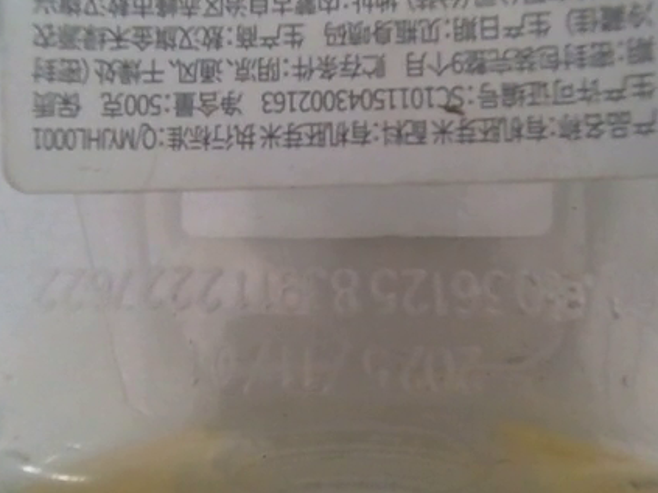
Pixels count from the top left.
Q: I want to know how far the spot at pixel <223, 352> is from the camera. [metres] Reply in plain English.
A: The camera sees the spot at pixel <223, 352> at a depth of 0.097 m.
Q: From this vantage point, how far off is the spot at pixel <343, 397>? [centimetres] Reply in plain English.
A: The spot at pixel <343, 397> sits 9.6 cm from the camera.
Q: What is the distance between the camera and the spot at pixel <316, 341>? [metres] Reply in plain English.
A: The depth of the spot at pixel <316, 341> is 0.097 m.
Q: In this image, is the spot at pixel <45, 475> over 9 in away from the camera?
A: No
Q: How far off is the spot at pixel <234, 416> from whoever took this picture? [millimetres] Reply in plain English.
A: The spot at pixel <234, 416> sits 96 mm from the camera.
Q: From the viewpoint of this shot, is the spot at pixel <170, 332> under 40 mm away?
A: No
